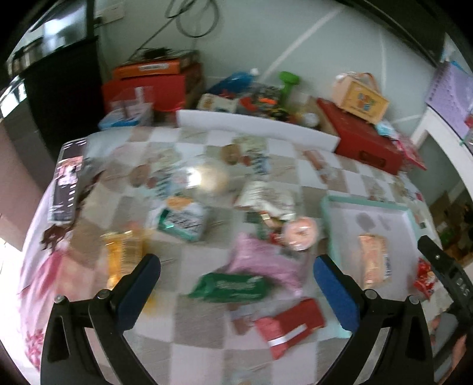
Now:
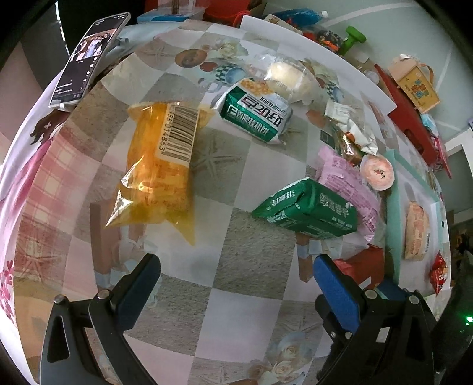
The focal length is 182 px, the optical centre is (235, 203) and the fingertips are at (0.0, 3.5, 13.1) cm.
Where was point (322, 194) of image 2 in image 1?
[219, 281]
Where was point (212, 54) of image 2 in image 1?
[154, 168]
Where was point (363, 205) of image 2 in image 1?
[275, 272]
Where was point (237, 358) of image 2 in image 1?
out of view
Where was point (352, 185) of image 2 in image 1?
[260, 260]
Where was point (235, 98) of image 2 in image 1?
[163, 219]
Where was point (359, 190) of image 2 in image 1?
[268, 262]
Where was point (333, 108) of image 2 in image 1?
[244, 194]
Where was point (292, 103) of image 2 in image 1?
[217, 198]
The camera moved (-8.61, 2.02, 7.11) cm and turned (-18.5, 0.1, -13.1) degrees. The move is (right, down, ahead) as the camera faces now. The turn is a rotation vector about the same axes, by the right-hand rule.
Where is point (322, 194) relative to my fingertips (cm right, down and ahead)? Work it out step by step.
Same point in image 1: (219, 281)
Lens distortion: too large to triangulate
Depth ≈ 11.5 cm
Right of the camera ≈ 6.0 cm
Down from the camera ≈ -0.6 cm
Offset = (right, down, depth) - fingertips = (6.0, -0.6, 11.5) - (0.0, 3.5, 13.1) = (6.0, -4.1, -1.6) cm
Between the fingers? no
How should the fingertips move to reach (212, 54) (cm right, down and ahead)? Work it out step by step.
Same point in image 1: (154, 168)
Lens distortion: too large to triangulate
Depth ≈ 18.8 cm
Right of the camera ≈ -3.2 cm
Down from the camera ≈ -20.7 cm
Offset = (right, down, depth) - fingertips = (-3.2, -20.7, 18.8) - (0.0, 3.5, 13.1) = (-3.2, -24.2, 5.7) cm
Between the fingers? no
